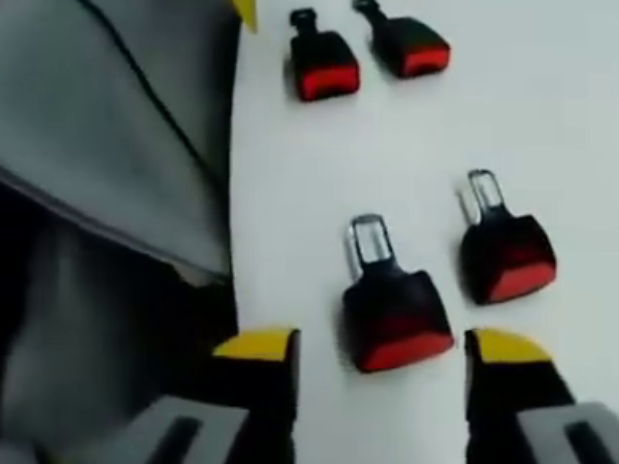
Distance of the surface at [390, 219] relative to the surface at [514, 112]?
That's roughly 6.1 inches.
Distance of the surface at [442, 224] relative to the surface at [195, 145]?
That's roughly 7.2 inches.
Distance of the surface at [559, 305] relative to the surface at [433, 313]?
That's roughly 3.9 inches.
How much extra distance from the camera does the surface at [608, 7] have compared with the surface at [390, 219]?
5.3 inches more distance.
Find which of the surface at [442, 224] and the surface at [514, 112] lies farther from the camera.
It would be the surface at [514, 112].
